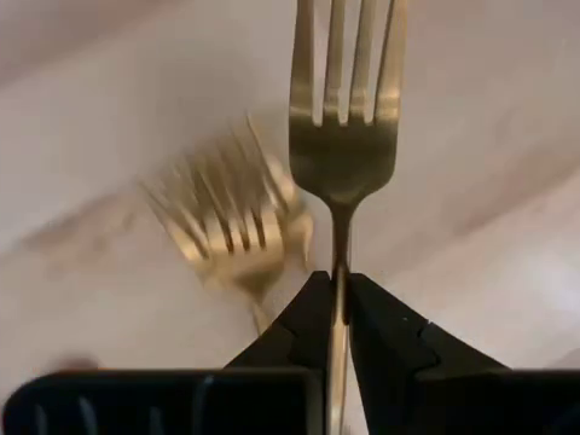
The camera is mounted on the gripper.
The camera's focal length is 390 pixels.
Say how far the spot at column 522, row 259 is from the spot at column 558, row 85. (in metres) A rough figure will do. 0.09
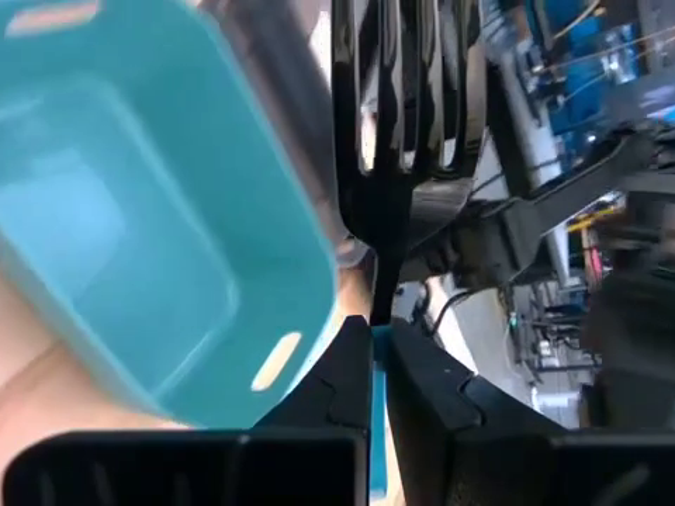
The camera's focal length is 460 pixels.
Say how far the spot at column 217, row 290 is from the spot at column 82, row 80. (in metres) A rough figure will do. 0.15
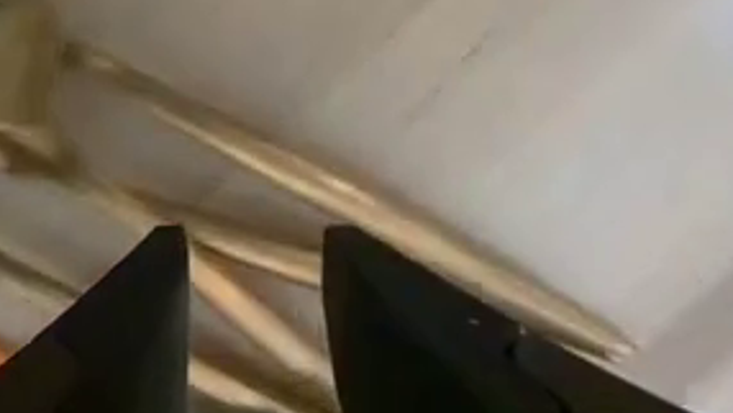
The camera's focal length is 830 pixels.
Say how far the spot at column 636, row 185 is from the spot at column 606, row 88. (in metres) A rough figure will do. 0.03
